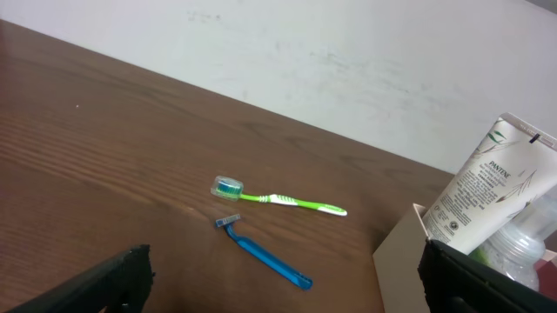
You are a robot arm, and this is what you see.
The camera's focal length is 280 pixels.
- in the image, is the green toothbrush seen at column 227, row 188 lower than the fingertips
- no
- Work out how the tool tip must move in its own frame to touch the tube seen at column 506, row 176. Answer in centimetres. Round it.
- right: 19 cm / down: 4 cm / forward: 13 cm
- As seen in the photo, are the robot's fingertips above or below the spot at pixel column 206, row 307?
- above
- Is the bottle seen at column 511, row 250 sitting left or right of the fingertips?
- right
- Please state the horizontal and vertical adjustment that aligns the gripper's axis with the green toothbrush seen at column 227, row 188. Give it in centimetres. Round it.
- left: 6 cm / down: 11 cm
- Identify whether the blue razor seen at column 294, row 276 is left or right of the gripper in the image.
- right
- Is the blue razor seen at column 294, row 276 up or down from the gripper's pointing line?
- down
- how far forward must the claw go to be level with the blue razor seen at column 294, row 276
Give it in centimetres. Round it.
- approx. 13 cm
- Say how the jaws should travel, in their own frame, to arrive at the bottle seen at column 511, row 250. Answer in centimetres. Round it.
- right: 20 cm / down: 11 cm / forward: 11 cm
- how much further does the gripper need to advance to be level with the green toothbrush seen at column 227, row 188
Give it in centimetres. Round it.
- approx. 22 cm
